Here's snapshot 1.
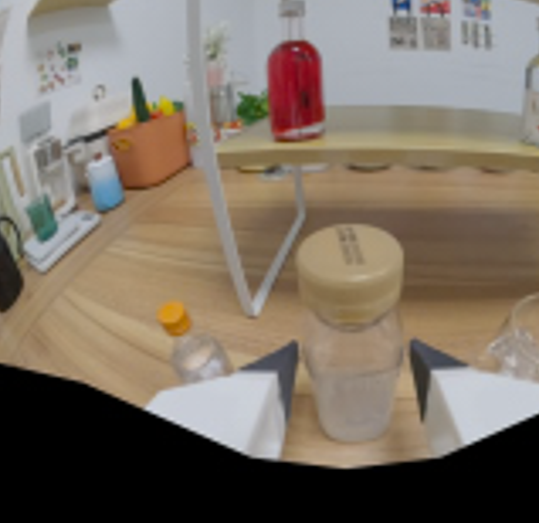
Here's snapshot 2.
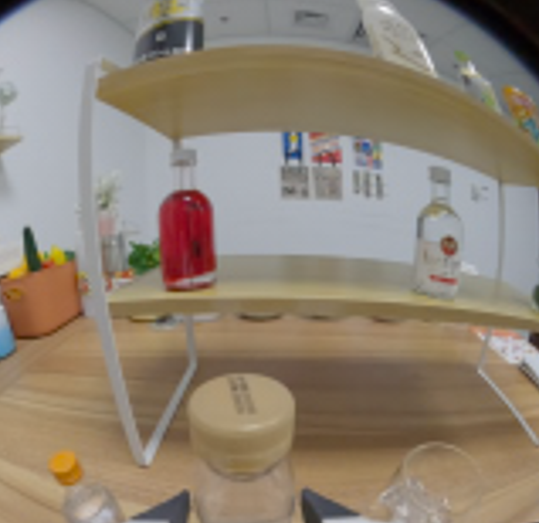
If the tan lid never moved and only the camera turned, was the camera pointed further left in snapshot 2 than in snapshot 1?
no
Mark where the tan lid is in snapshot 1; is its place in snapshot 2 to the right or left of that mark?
left
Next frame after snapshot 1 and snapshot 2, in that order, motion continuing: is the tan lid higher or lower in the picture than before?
lower
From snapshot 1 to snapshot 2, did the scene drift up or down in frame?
down
